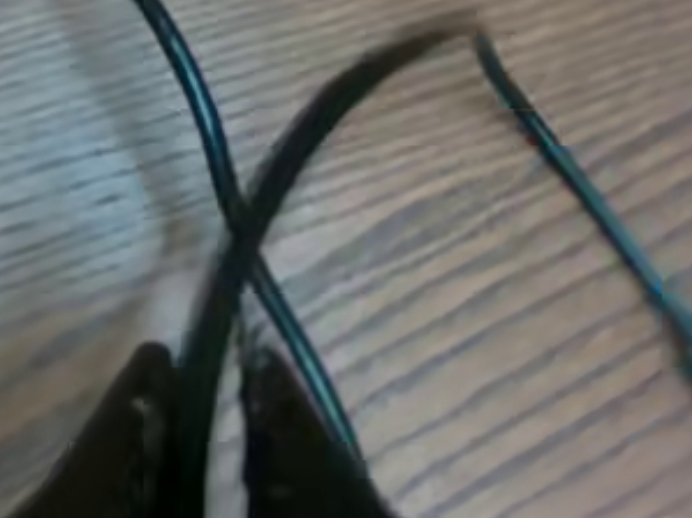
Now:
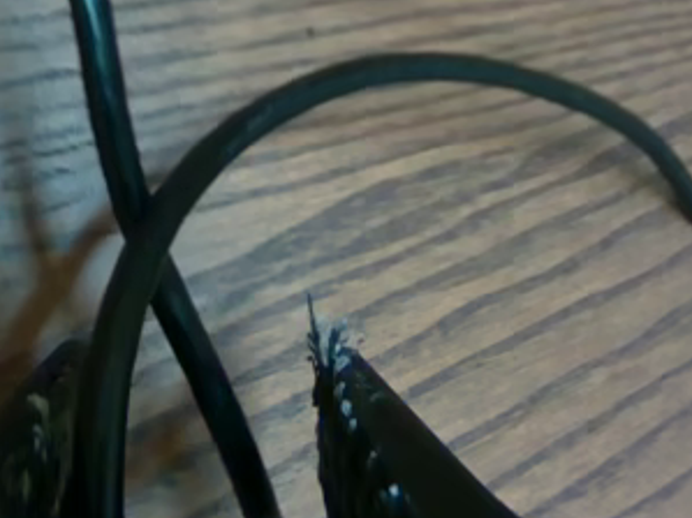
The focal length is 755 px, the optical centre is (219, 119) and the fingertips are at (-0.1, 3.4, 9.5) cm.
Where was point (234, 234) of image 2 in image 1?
[307, 251]
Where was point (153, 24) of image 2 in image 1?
[234, 112]
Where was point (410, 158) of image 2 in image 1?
[435, 182]
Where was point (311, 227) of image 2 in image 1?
[362, 241]
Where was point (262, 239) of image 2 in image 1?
[327, 252]
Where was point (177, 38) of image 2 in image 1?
[253, 119]
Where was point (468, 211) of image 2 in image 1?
[484, 216]
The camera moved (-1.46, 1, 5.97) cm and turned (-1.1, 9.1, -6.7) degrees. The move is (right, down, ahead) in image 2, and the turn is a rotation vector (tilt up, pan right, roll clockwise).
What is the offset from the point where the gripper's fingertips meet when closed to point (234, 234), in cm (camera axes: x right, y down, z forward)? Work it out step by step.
In image 1: (307, 251)
Lens distortion: small
Corrected for the turn = (307, 251) rotated by (1.1, -9.1, 6.7) degrees = (172, 238)
Parallax in x = 172 − 234 = -62 px
Pixels from centre = 172 − 219 = -47 px
Depth = (focal length × move right − pixels from centre × move ahead) ÷ parallax = (755 × (-1.46) − (-47) × 5.97) ÷ (-62) = (-1102.3 − (-280.59)) ÷ (-62) = -821.71 ÷ (-62) = 13.3 cm
Right of the camera = (x − centre x) × depth ÷ focal length = (234 − 219) × 13.3 ÷ 755 = 0.3 cm
Down from the camera = (y − centre y) × depth ÷ focal length = (234 − 119) × 13.3 ÷ 755 = 2.0 cm
Offset = (right, down, depth) − fingertips = (0.3, 2.0, 13.3) − (-0.1, 3.4, 9.5) = (0.4, -1.4, 3.8) cm
Is that point where the fingertips would close? no
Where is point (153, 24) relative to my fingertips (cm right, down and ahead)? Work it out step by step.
In image 1: (234, 112)
Lens distortion: small
Corrected for the turn = (234, 112) rotated by (1.1, -9.1, 6.7) degrees = (115, 92)
Parallax in y = 92 − 24 = 68 px
Pixels from centre = 92 − 119 = -27 px
Depth = (focal length × move down − pixels from centre × move ahead) ÷ parallax = (755 × 1 − (-27) × 5.97) ÷ 68 = (755 − (-161.19)) ÷ 68 = 916.19 ÷ 68 = 13.5 cm
Right of the camera = (x − centre x) × depth ÷ focal length = (153 − 219) × 13.5 ÷ 755 = -1.2 cm
Down from the camera = (y − centre y) × depth ÷ focal length = (24 − 119) × 13.5 ÷ 755 = -1.7 cm
Offset = (right, down, depth) − fingertips = (-1.2, -1.7, 13.5) − (-0.1, 3.4, 9.5) = (-1.1, -5.1, 4.0) cm
Is that point where the fingertips would close? no
